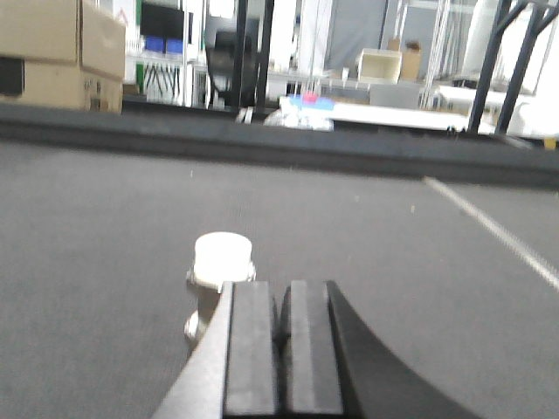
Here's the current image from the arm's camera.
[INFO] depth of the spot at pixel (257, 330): 9.3 centimeters
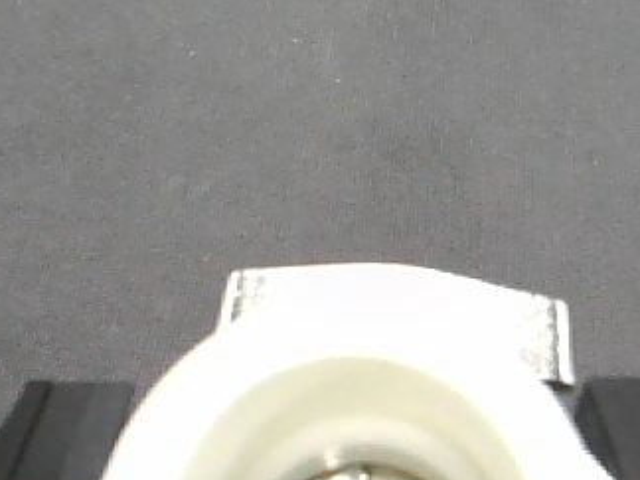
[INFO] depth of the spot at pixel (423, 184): 53.9 centimeters
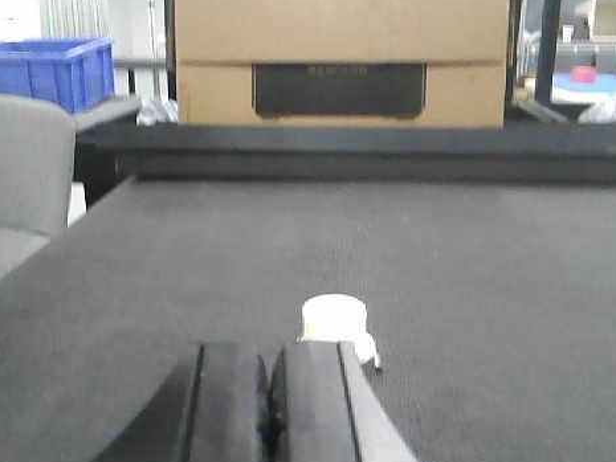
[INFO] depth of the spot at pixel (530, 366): 46.4 centimeters
